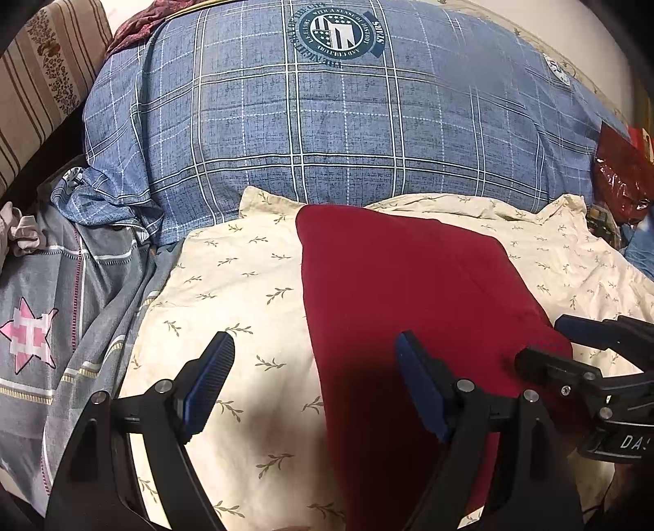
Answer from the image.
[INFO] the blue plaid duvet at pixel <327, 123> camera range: 0.325 meters
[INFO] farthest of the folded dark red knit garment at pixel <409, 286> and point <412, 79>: point <412, 79>
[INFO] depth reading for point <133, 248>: 0.309 meters
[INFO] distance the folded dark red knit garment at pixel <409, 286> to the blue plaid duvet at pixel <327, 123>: 0.282 meters
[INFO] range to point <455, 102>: 0.304 meters
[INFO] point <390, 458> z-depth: 0.089 meters
